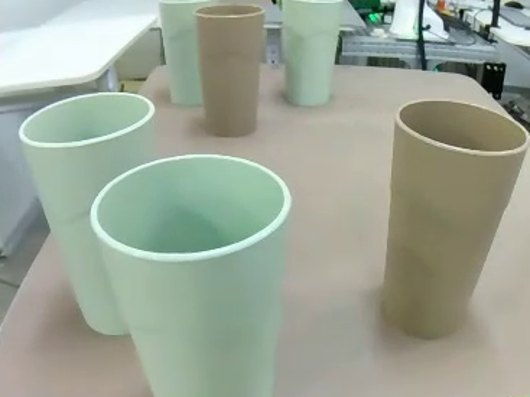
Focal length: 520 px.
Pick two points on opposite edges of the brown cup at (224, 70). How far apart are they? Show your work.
Real size ≈ 7.1 cm
Opposite edges: (200, 72), (258, 69)
Size in the image = √((258 − 200)² + (72 − 69)²) = 58 px
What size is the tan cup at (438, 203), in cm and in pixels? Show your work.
Real size ≈ 17.0 cm
Opposite edges: (400, 328), (470, 105)
Size in the image = √((470 − 400)² + (328 − 105)²) = 234 px
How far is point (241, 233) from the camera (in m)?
0.268
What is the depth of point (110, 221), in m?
0.229
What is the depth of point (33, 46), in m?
1.135
